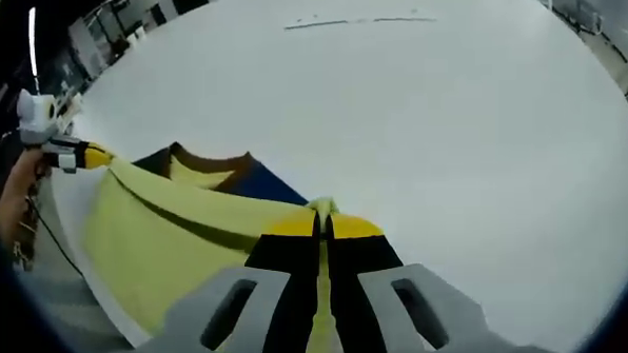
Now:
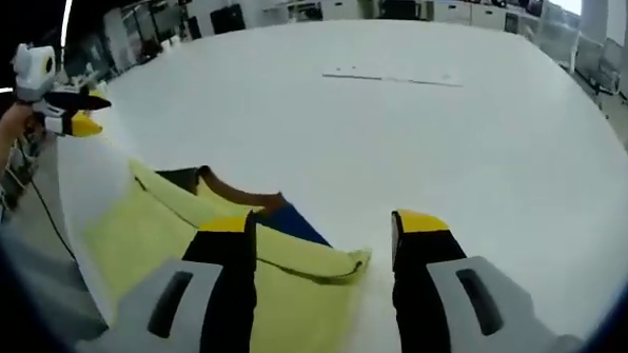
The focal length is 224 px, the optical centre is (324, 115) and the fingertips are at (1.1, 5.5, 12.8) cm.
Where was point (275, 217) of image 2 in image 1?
[243, 180]
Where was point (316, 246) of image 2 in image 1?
[281, 205]
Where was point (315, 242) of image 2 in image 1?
[281, 201]
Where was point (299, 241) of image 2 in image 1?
[263, 203]
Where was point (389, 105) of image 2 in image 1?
[356, 46]
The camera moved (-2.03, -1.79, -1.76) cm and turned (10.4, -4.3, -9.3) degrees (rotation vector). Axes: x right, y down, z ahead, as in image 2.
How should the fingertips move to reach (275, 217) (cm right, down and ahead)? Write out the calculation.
In image 1: (243, 180)
Lens distortion: too large to triangulate
Depth by eye ≈ 19.9 cm
Right of the camera ≈ -4.8 cm
Down from the camera ≈ 10.0 cm
From the fingertips = (right, down, depth) − fingertips = (-4.8, 10.0, 19.9) − (1.1, 5.5, 12.8) = (-5.9, 4.5, 7.1) cm
Is that point where the fingertips would close? no
